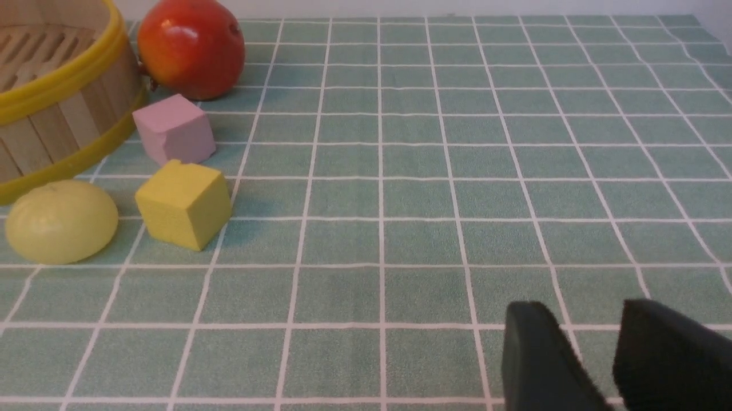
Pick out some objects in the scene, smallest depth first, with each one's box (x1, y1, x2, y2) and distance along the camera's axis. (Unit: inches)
- yellow potato: [5, 180, 119, 265]; 11.1 in
- yellow cube: [134, 160, 232, 251]; 11.2 in
- wooden basket: [0, 0, 148, 205]; 13.0 in
- pink cube: [133, 94, 216, 166]; 13.3 in
- red apple: [137, 0, 245, 100]; 14.9 in

